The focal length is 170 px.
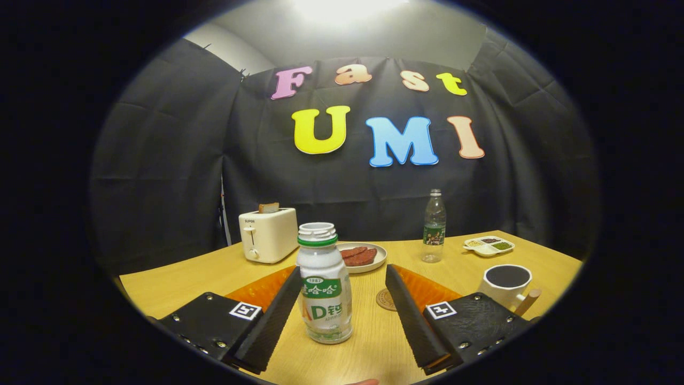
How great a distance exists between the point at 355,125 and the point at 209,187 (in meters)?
0.851

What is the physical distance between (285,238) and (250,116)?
835mm

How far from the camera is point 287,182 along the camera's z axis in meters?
0.815

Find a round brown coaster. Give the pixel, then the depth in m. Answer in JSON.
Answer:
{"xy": [385, 299], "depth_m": 0.243}

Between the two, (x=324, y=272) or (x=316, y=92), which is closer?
(x=324, y=272)

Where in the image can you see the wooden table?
(368, 347)

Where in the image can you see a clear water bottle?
[433, 226]

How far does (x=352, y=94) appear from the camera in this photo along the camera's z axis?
2.702ft

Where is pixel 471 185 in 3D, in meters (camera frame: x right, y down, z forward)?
(0.649, -0.085, 0.749)

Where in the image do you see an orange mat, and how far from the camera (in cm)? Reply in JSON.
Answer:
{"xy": [262, 289], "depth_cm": 9.7}

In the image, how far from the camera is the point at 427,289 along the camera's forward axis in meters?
0.097

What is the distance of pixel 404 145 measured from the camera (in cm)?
79.7

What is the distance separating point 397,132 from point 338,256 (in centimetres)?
83.0

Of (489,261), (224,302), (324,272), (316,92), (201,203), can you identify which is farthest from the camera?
(316,92)

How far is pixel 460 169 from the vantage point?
76.0 centimetres

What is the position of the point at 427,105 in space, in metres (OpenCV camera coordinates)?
(0.455, -0.614, 0.789)

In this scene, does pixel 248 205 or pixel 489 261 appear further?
pixel 248 205

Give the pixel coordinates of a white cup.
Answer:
[505,284]

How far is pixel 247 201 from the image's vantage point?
2.632 ft

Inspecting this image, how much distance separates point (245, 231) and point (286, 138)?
0.631 m

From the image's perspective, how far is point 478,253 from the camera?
1.181 ft

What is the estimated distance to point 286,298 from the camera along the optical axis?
0.323 ft

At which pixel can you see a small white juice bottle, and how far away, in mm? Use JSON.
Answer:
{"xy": [324, 284], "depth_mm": 136}
